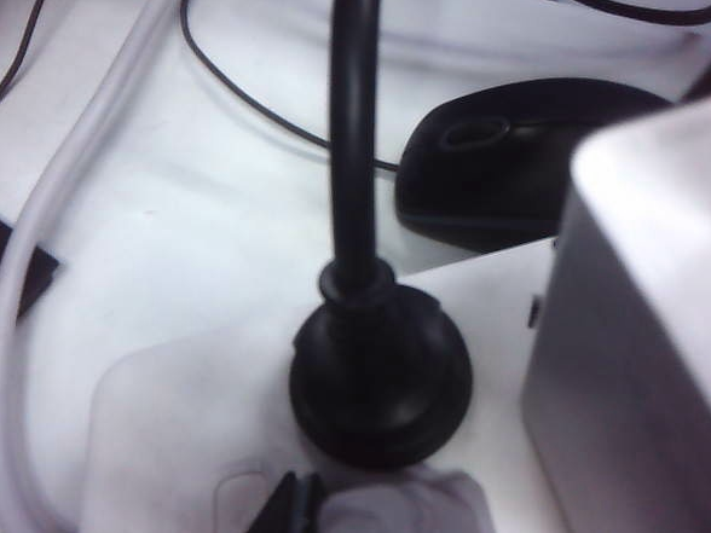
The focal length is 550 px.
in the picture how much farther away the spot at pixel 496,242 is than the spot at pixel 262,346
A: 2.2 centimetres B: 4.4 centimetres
B
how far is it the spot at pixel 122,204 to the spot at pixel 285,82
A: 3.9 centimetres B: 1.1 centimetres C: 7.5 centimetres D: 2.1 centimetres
C
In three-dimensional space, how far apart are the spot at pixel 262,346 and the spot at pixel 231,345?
0.7 centimetres.
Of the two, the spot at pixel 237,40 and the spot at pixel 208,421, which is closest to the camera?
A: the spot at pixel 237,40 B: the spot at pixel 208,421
B
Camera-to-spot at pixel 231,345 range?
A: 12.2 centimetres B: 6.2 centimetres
A
